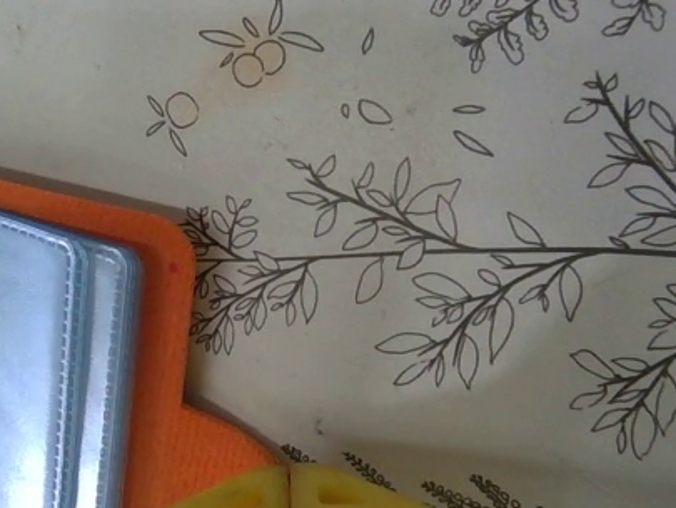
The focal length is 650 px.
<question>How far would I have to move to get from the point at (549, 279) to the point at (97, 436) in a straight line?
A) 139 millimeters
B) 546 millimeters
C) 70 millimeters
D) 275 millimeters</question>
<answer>C)</answer>
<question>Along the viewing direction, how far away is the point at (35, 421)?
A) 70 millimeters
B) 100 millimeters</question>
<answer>B)</answer>
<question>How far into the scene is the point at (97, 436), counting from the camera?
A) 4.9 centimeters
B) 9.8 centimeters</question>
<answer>B)</answer>
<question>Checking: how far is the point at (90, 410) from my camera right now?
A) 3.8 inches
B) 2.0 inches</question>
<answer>A)</answer>
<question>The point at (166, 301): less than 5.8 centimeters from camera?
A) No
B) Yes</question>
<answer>A)</answer>
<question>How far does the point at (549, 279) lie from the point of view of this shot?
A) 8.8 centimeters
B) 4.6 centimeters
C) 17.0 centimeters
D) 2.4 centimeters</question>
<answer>A)</answer>
